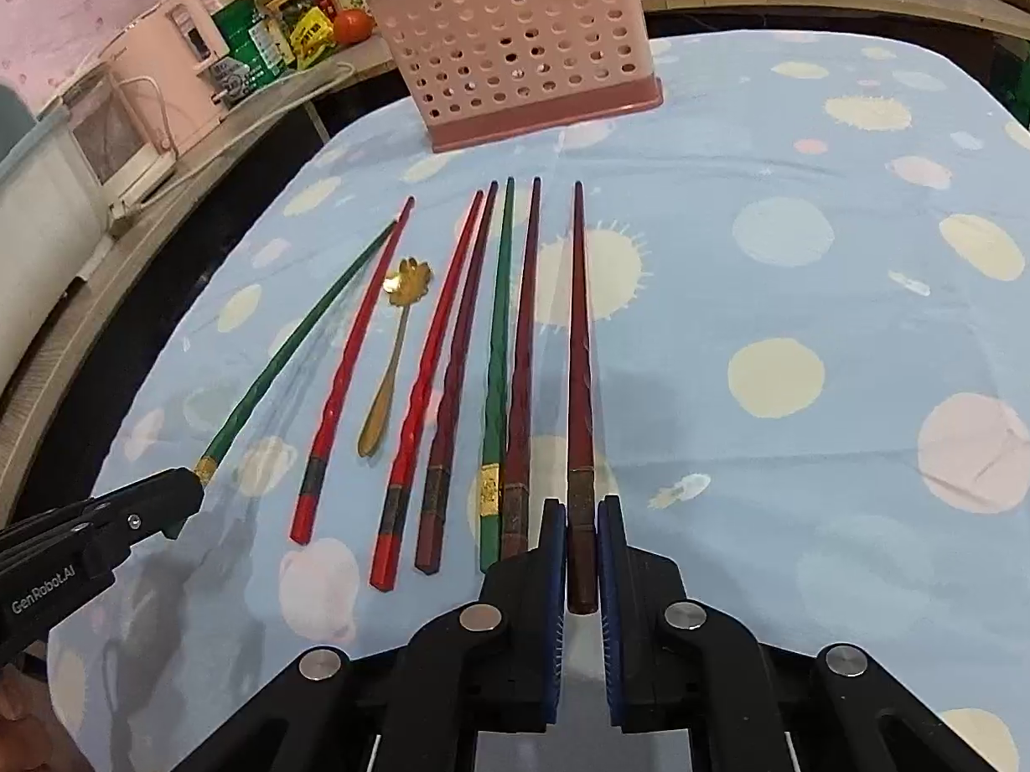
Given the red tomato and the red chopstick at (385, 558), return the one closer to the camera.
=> the red chopstick
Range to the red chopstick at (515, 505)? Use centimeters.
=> 17.0 cm
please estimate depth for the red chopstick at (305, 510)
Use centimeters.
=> 18.8 cm
